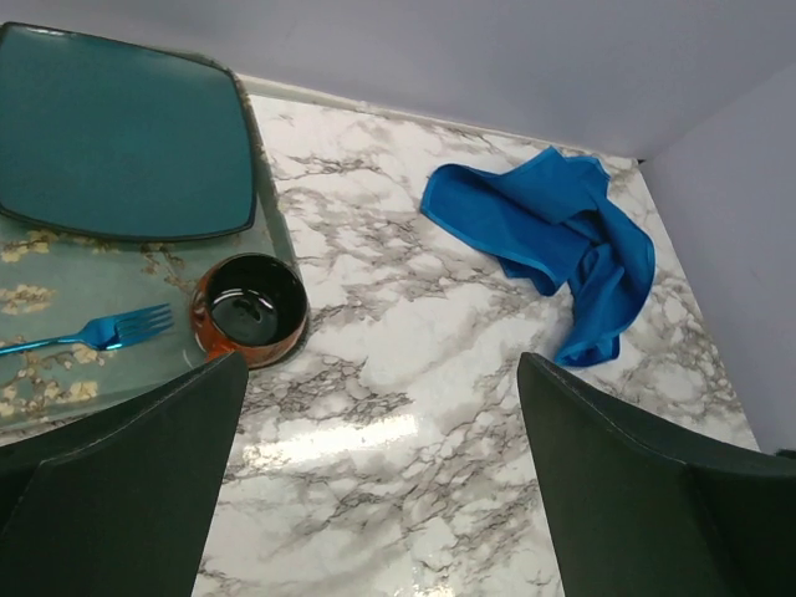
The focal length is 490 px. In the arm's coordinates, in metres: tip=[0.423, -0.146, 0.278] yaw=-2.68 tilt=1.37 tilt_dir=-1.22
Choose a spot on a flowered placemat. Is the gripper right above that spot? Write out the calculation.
Flowered placemat: pixel (50, 281)
Spot straight below the gripper: (225, 472)
Error right in the picture ≈ -0.139 m
Error up in the picture ≈ 0.115 m
Picture right, in the arm's axes = (cos(yaw), sin(yaw)) = (cos(-2.68), sin(-2.68)) = (-0.895, -0.445)
Picture up, in the arm's axes = (-sin(yaw), cos(yaw)) = (0.445, -0.895)
Move = error right × picture right + error up × picture up = -0.139 × (-0.895, -0.445) + 0.115 × (0.445, -0.895) = (0.176, -0.041) m
New position = tip + move = (0.423, -0.146) + (0.176, -0.041) = (0.599, -0.187) m
Length of the move = √(0.176² + (-0.041)²) = 0.181 m
Lined up (within 0.02 m)? 0.181 ≥ 0.02, so no
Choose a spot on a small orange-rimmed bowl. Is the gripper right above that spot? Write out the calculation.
Small orange-rimmed bowl: pixel (250, 310)
Spot straight below the gripper: (225, 472)
Error right in the picture ≈ -0.005 m (measured parallel to the ground, though from here the point appears right of the landing spot)
Error up in the picture ≈ 0.116 m
Picture right, in the arm's axes = (cos(yaw), sin(yaw)) = (cos(-2.68), sin(-2.68)) = (-0.895, -0.445)
Picture up, in the arm's axes = (-sin(yaw), cos(yaw)) = (0.445, -0.895)
Move = error right × picture right + error up × picture up = -0.005 × (-0.895, -0.445) + 0.116 × (0.445, -0.895) = (0.056, -0.102) m
New position = tip + move = (0.423, -0.146) + (0.056, -0.102) = (0.479, -0.248) m
Length of the move = √(0.056² + (-0.102)²) = 0.116 m
Lined up (within 0.02 m)? 0.116 ≥ 0.02, so no
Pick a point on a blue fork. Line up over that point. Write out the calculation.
Blue fork: pixel (92, 332)
Spot straight below the gripper: (225, 472)
Error right in the picture ≈ -0.106 m
Error up in the picture ≈ 0.084 m
Picture right, in the arm's axes = (cos(yaw), sin(yaw)) = (cos(-2.68), sin(-2.68)) = (-0.895, -0.445)
Picture up, in the arm's axes = (-sin(yaw), cos(yaw)) = (0.445, -0.895)
Move = error right × picture right + error up × picture up = -0.106 × (-0.895, -0.445) + 0.084 × (0.445, -0.895) = (0.132, -0.028) m
New position = tip + move = (0.423, -0.146) + (0.132, -0.028) = (0.555, -0.174) m
Length of the move = √(0.132² + (-0.028)²) = 0.135 m
Already lined up (within 0.02 m)? 0.135 ≥ 0.02, so no
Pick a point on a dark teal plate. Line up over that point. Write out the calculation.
Dark teal plate: pixel (117, 137)
Spot straight below the gripper: (225, 472)
Error right in the picture ≈ -0.127 m
Error up in the picture ≈ 0.235 m
Picture right, in the arm's axes = (cos(yaw), sin(yaw)) = (cos(-2.68), sin(-2.68)) = (-0.895, -0.445)
Picture up, in the arm's axes = (-sin(yaw), cos(yaw)) = (0.445, -0.895)
Move = error right × picture right + error up × picture up = -0.127 × (-0.895, -0.445) + 0.235 × (0.445, -0.895) = (0.218, -0.154) m
New position = tip + move = (0.423, -0.146) + (0.218, -0.154) = (0.641, -0.300) m
Length of the move = √(0.218² + (-0.154)²) = 0.267 m
Already lined up (within 0.02 m)? 0.267 ≥ 0.02, so no
